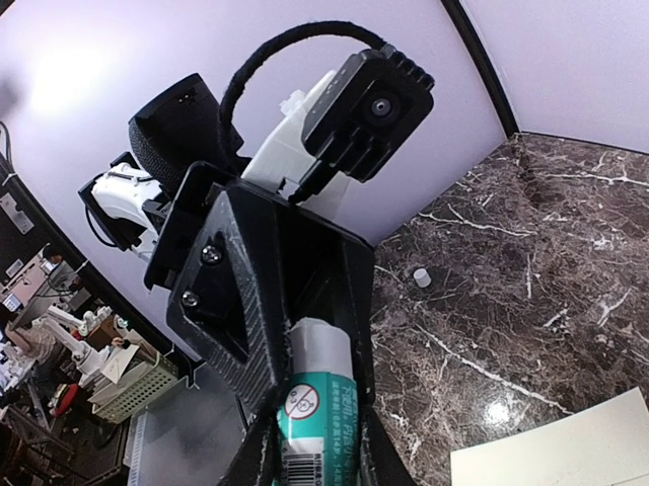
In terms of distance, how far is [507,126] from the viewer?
77.9cm

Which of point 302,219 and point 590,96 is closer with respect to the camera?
point 302,219

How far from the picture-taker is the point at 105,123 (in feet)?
1.866

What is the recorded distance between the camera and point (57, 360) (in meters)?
2.260

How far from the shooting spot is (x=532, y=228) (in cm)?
49.2

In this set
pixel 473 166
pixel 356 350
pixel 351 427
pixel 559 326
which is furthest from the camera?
pixel 473 166

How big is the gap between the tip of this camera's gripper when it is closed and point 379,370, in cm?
41.7

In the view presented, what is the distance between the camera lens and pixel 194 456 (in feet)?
1.738

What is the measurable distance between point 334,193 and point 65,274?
35.87 inches

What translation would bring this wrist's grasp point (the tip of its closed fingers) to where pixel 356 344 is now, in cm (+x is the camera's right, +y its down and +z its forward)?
(1.3, -1.9, 1.4)

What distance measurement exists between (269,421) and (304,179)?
4.17 inches

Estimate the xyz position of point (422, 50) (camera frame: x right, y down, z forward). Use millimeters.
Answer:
(245, -442, 685)

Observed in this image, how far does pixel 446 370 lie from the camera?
1.343 ft

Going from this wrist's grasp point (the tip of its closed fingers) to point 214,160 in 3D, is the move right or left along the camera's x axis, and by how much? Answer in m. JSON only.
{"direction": "left", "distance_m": 0.061}

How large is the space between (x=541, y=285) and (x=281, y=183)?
41.9cm

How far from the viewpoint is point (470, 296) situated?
1.574ft

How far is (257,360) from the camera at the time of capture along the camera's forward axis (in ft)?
0.294

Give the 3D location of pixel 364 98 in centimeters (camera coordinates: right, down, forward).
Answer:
(1.9, -5.5, 12.4)

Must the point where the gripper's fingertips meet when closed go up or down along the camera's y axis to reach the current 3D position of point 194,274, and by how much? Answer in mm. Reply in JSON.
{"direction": "up", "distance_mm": 40}

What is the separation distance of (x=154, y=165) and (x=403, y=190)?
656mm

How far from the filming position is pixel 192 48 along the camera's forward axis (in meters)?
0.568

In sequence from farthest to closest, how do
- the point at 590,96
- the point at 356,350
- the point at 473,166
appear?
the point at 473,166
the point at 590,96
the point at 356,350

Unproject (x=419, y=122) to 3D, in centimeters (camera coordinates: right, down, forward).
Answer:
(4.2, -5.0, 13.1)

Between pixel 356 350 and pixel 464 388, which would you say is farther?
pixel 464 388

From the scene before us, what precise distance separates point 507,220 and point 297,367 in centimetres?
57.7

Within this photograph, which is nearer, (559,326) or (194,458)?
(559,326)

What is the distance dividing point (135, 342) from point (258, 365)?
3.010 feet
